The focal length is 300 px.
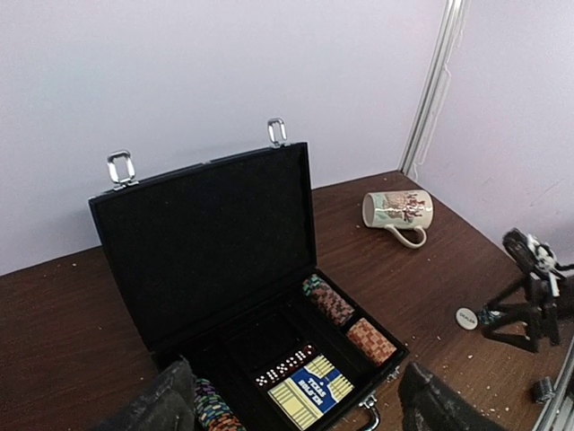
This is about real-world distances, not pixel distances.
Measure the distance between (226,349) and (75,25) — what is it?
1.655 ft

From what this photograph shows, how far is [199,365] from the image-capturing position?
13.72 inches

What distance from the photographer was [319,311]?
44.3cm

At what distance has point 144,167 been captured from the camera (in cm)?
48.5

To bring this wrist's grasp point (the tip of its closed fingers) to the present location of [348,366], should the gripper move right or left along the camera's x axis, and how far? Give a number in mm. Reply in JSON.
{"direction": "right", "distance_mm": 72}

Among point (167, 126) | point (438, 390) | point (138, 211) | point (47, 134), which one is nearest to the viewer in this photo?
point (438, 390)

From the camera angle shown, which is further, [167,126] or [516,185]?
[516,185]

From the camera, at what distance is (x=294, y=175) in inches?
17.17

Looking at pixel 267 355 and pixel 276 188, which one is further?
pixel 276 188

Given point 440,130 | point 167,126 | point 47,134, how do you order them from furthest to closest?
point 440,130 → point 167,126 → point 47,134

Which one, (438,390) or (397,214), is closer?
(438,390)

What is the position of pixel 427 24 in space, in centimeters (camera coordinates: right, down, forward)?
(35.4, -53.2, 63.0)

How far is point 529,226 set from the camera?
2.101ft

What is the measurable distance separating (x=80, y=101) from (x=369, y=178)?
73.7 cm

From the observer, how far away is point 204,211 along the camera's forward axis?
1.166 feet

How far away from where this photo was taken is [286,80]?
1.777 feet

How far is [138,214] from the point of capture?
0.985 ft

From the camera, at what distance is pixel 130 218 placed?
295mm

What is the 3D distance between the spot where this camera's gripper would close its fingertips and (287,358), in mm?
310

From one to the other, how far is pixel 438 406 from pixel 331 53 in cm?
63.5

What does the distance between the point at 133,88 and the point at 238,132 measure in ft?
0.720

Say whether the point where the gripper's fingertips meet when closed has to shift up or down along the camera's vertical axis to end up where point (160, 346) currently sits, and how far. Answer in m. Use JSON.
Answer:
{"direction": "down", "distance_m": 0.103}

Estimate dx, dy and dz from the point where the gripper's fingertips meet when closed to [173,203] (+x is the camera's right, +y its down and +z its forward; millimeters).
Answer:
(-139, -77, 233)

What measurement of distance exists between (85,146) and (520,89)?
0.945 metres

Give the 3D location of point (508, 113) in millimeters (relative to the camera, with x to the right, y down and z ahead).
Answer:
(554, -288, 612)

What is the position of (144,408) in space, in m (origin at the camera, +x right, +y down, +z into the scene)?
(-0.038, 0.047, 0.061)

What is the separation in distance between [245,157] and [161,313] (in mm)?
225
